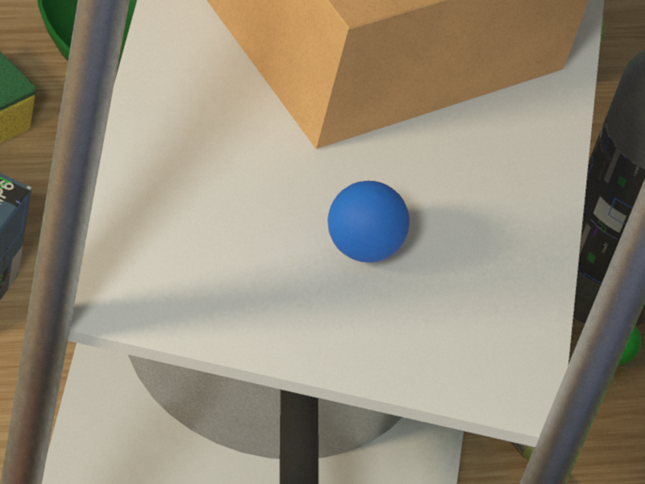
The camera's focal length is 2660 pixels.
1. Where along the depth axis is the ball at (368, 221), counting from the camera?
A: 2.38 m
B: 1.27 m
B
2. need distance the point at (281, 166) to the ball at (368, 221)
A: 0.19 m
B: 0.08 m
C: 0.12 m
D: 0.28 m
B
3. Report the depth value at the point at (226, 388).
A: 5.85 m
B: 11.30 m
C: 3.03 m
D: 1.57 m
D
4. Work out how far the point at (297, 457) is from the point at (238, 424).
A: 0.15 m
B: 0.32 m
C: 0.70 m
A
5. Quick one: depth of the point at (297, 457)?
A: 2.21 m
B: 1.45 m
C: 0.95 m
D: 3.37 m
B
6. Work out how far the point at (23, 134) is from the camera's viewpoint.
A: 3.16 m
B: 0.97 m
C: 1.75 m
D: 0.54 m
C
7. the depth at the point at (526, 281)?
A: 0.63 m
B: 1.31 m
B
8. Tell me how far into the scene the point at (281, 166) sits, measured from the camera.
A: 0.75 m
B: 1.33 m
B
